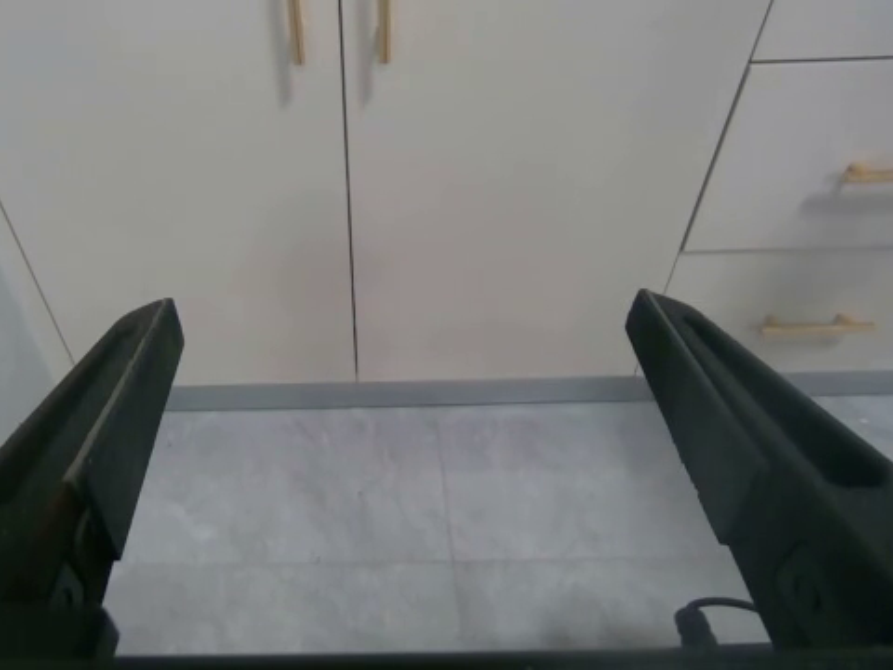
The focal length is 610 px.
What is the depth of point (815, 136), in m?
0.64
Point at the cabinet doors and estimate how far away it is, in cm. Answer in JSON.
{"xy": [356, 187], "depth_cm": 66.9}
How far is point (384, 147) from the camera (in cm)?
63.8
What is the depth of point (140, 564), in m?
0.78
